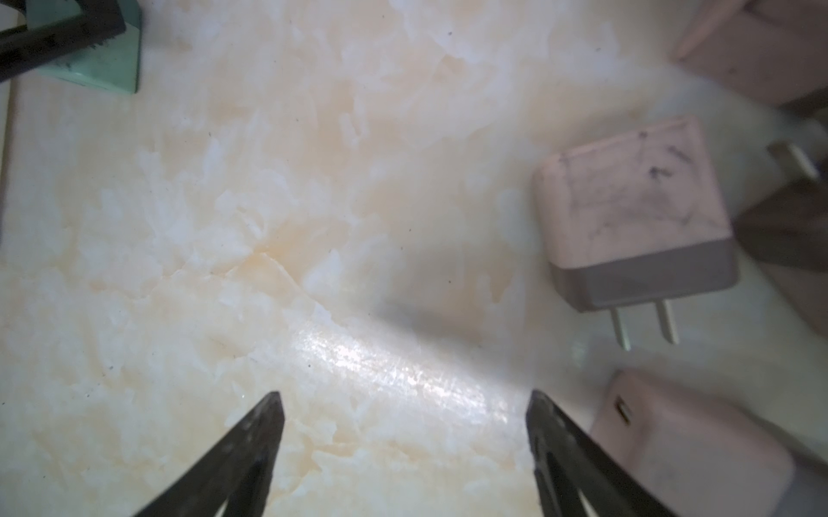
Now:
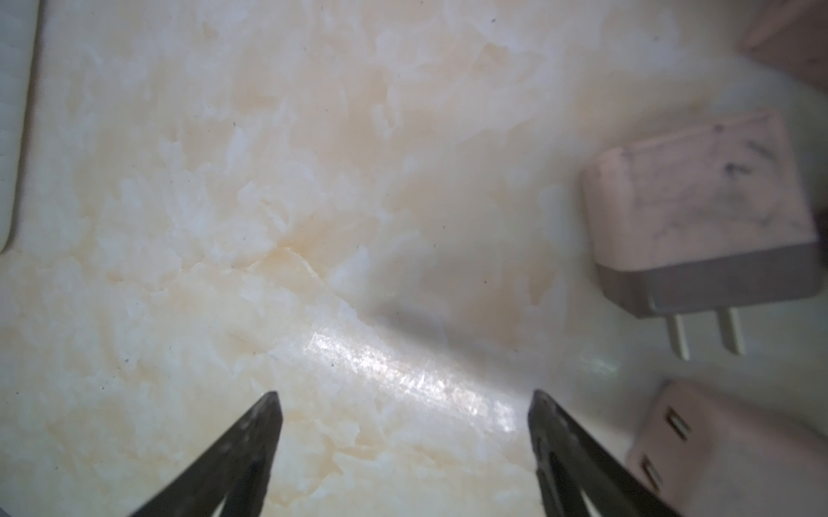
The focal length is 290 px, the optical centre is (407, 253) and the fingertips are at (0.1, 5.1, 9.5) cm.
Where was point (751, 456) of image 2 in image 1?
[681, 437]
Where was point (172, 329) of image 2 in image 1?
[155, 335]
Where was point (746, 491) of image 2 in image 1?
[678, 470]
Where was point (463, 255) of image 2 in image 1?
[428, 257]
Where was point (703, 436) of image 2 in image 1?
[642, 421]
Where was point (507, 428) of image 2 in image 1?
[474, 421]
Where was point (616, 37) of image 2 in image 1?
[562, 48]
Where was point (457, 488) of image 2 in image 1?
[429, 480]
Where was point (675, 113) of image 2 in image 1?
[617, 119]
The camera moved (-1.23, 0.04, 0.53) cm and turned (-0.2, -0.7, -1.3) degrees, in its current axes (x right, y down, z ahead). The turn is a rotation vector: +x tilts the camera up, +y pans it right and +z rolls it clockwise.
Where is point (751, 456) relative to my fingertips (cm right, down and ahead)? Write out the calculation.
Same point in image 1: (681, 437)
Lens distortion: small
Without the rotation = (681, 437) rotated by (0.2, 0.7, 1.3) degrees = (683, 444)
Parallax in x = 683 - 751 = -68 px
Pixels from centre = 683 - 407 = 276 px
Depth = (focal length * move right - pixels from centre * move ahead) / parallax = (290 * (-1.23) - 276 * 0.53) / (-68) = (-356.7 - 146.28) / (-68) = -502.98 / (-68) = 7.4 cm
Right of the camera: about 8.8 cm
Down from the camera: about 4.9 cm
Offset = (right, down, depth) - fingertips = (8.8, 4.9, 7.4) - (0.1, 5.1, 9.5) = (8.7, -0.2, -2.1) cm
Between the fingers? no
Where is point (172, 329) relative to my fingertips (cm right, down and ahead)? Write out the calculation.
Same point in image 1: (155, 335)
Lens distortion: small, but non-square pixels can throw off triangulation
Depth by eye: about 16.9 cm
Right of the camera: about -13.7 cm
Down from the camera: about 4.1 cm
Offset = (right, down, depth) - fingertips = (-13.7, 4.1, 16.9) - (0.1, 5.1, 9.5) = (-13.8, -1.0, 7.4) cm
Between the fingers? no
